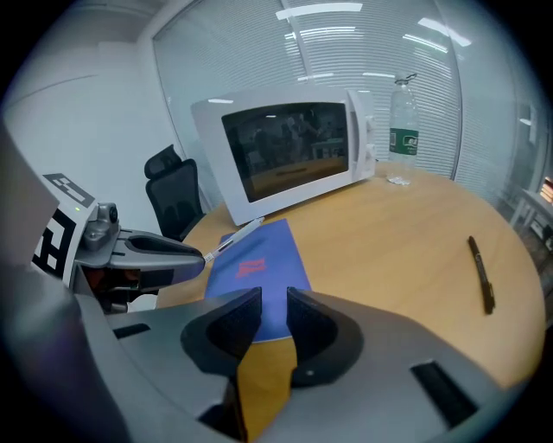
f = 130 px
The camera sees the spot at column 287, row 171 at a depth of 252 mm.
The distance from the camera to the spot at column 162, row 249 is 135 mm.
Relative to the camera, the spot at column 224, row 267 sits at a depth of 201 mm.
